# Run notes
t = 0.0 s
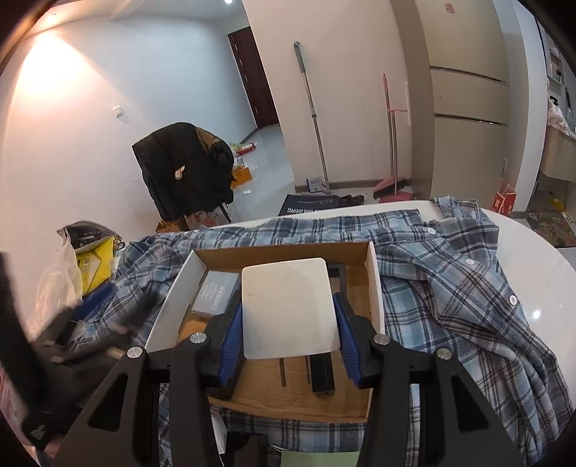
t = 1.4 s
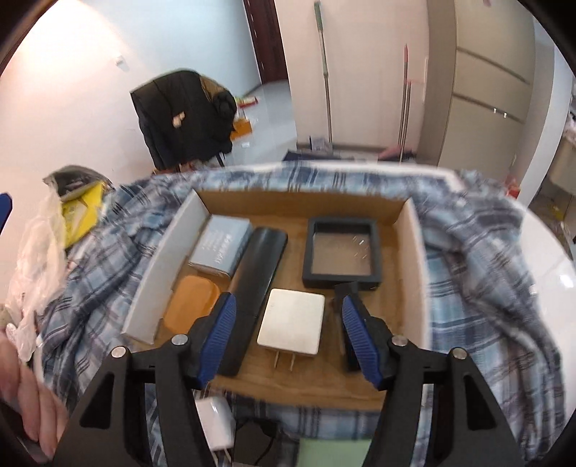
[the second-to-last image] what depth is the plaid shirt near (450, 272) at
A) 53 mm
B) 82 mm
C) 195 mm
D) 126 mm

C) 195 mm

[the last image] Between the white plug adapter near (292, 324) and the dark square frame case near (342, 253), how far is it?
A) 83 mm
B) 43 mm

A) 83 mm

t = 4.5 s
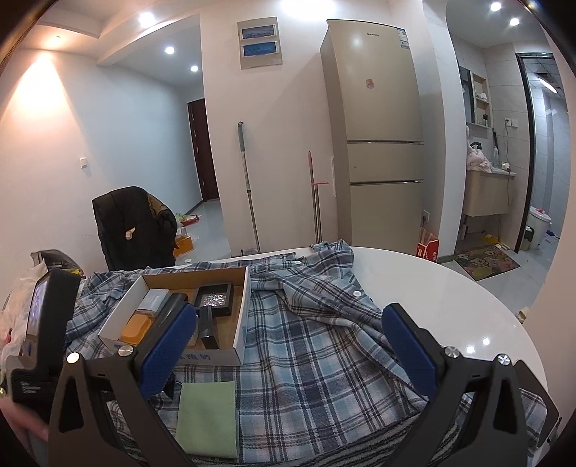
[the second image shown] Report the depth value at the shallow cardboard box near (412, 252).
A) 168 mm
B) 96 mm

A) 168 mm

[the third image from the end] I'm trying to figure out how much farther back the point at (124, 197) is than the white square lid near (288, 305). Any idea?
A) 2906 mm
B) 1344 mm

B) 1344 mm

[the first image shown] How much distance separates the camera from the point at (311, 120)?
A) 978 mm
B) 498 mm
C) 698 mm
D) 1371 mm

D) 1371 mm

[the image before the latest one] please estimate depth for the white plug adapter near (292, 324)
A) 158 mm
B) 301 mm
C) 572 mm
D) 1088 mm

A) 158 mm

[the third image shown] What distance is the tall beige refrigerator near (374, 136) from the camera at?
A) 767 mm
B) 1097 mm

B) 1097 mm

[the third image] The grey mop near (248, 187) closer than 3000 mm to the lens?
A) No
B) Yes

B) Yes

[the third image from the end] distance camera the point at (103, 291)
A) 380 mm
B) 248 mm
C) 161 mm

C) 161 mm

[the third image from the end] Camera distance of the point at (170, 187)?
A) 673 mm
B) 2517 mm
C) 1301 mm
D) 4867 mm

C) 1301 mm

